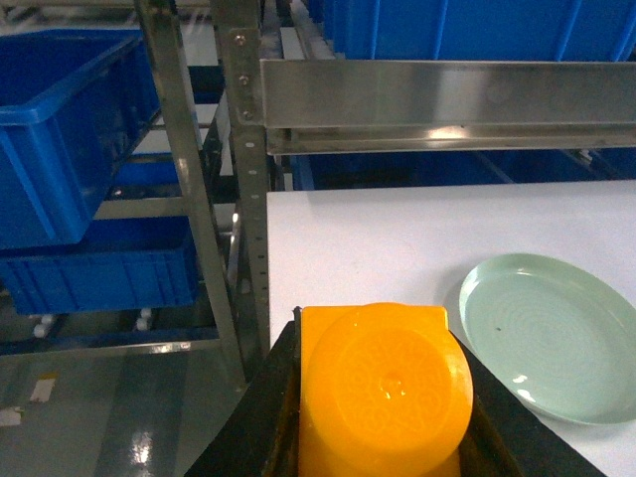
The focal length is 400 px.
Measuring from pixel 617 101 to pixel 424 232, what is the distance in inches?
9.77

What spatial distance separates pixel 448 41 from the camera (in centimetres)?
38.4

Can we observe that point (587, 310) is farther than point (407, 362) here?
Yes

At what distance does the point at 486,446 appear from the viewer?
0.245 ft

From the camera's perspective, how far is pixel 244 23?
1.565ft

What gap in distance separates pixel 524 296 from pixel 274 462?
0.411 metres

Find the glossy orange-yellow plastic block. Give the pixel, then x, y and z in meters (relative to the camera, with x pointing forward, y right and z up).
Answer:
(383, 393), at (0.065, 0.009, -0.024)

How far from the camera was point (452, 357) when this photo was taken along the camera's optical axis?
0.231ft

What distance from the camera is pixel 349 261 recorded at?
0.453 meters

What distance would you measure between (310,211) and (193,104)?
227 millimetres

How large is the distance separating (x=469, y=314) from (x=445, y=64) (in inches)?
9.82

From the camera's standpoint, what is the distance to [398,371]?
6.7cm

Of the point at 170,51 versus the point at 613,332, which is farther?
the point at 170,51

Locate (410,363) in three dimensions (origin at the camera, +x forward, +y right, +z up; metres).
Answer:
(0.068, 0.015, -0.020)

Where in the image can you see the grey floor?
(119, 417)

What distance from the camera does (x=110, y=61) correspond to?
62.5 centimetres

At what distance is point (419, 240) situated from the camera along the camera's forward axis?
0.486 m

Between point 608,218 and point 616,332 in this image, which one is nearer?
point 616,332

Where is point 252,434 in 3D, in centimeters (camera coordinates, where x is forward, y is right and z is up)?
(6.6, -1.2, -3.1)
